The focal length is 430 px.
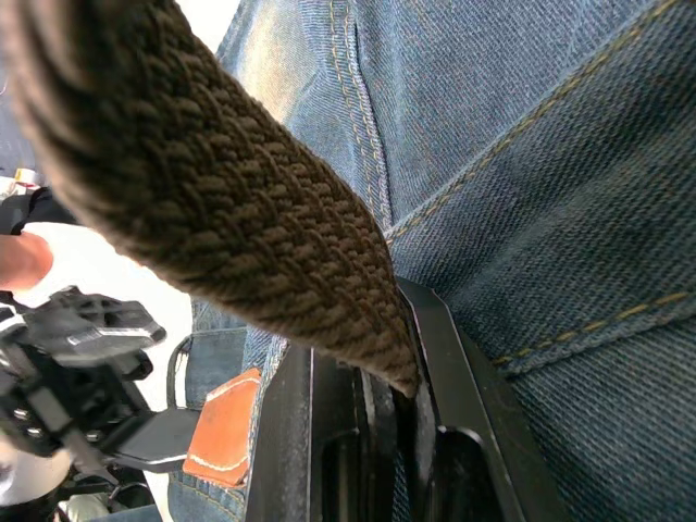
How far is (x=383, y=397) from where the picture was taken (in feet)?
0.202

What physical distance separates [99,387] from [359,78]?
0.165m

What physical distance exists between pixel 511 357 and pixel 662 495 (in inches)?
1.13

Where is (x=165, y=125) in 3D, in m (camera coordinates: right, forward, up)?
(-0.023, 0.053, 0.016)

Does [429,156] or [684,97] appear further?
[429,156]

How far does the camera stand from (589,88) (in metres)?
0.072

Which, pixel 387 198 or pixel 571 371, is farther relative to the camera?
pixel 387 198

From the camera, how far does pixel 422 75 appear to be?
10.9 cm

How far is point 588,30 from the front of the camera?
0.246ft

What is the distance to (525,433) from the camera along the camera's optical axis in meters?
0.058

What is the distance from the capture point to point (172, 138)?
54mm

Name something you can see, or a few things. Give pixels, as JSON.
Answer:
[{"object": "dark woven strap", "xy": [239, 218]}]

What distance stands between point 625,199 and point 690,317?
0.066ft

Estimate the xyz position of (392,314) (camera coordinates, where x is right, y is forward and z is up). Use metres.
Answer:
(0.007, 0.067, -0.010)

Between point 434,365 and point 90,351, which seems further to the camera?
point 90,351

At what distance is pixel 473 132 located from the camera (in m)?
0.095

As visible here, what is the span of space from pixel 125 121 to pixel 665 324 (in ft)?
0.264

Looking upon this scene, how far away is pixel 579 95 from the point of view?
7.3cm
